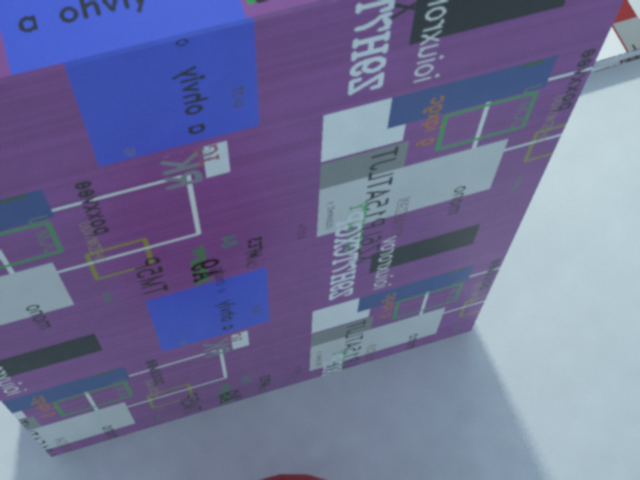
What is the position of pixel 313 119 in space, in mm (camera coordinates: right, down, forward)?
(-2, -33, 282)

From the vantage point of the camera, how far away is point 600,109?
1.875ft

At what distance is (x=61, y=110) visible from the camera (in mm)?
242

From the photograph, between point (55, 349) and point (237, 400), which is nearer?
point (55, 349)

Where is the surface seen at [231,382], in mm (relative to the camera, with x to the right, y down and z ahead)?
(-40, 65, 465)

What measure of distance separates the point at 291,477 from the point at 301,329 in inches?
2.41

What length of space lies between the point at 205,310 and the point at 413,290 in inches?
3.83

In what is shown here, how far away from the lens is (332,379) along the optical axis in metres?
0.50

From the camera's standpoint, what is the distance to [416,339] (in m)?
0.50

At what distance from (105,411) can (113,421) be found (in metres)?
0.02

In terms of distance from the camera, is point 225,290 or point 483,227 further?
point 483,227

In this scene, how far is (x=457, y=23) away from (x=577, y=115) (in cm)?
32.5

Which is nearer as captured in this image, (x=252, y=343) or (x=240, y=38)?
(x=240, y=38)

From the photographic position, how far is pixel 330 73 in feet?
0.87

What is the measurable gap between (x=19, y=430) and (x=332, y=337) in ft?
0.52

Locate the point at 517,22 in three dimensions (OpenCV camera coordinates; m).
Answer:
(0.052, -0.057, 0.271)

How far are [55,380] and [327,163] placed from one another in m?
0.16

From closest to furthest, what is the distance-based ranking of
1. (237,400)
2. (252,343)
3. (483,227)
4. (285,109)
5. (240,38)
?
(240,38) → (285,109) → (483,227) → (252,343) → (237,400)

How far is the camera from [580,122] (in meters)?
0.57

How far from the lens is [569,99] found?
320mm

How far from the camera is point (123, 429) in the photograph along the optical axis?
1.565 ft

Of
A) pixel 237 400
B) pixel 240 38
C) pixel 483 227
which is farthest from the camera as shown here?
pixel 237 400

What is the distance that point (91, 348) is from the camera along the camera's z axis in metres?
0.38
